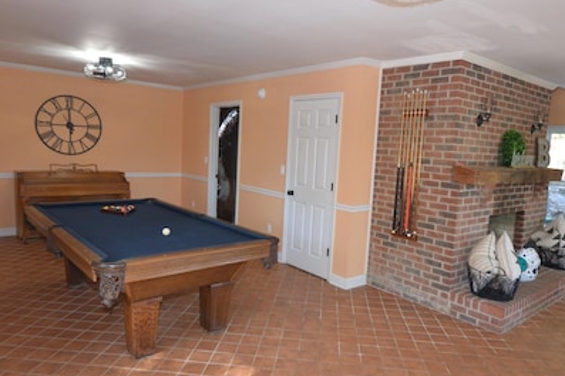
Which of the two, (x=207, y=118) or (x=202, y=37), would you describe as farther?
(x=207, y=118)

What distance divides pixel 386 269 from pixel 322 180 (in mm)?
1201

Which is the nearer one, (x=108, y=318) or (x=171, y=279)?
(x=171, y=279)

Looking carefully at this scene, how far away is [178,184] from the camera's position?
734 centimetres

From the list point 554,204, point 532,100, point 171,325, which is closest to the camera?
point 171,325

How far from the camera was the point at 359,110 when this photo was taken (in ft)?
13.4

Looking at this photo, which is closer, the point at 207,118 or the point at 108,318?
the point at 108,318

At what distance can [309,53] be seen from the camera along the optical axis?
12.7ft

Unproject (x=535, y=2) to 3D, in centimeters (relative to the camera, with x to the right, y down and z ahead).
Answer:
(148, -108, 220)

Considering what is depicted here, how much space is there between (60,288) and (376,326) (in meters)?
3.01

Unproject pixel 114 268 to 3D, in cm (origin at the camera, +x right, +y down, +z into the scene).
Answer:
(-91, 44, 225)

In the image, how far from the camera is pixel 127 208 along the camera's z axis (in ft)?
13.1

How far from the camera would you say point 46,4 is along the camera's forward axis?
9.63ft

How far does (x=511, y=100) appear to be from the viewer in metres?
4.08

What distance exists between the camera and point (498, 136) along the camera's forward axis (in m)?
4.01

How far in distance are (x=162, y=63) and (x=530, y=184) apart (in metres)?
4.65

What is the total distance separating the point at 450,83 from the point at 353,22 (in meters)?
1.31

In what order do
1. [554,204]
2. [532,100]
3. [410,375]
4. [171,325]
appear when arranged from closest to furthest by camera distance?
[410,375] → [171,325] → [532,100] → [554,204]

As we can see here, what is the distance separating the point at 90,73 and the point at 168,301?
2.65m

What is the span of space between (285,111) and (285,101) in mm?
122

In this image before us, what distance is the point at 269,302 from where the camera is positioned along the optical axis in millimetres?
3798

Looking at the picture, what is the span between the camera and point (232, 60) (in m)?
4.45

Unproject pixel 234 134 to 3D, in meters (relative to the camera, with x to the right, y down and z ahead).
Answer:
(-0.73, -0.83, 6.26)
